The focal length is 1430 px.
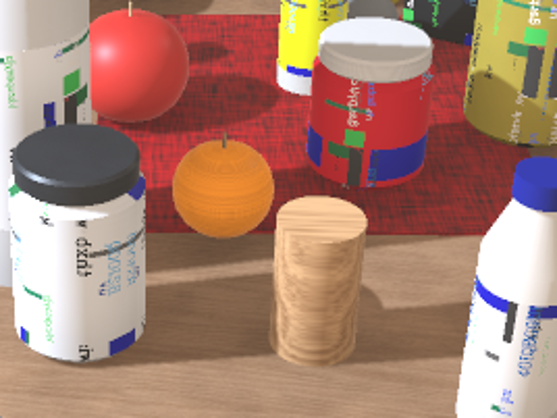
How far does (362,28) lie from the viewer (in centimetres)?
95.8

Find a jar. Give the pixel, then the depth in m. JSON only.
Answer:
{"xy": [77, 242], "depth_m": 0.741}

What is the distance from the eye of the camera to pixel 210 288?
2.820 feet

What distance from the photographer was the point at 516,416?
29.19 inches

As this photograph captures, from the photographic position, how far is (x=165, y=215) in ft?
3.032
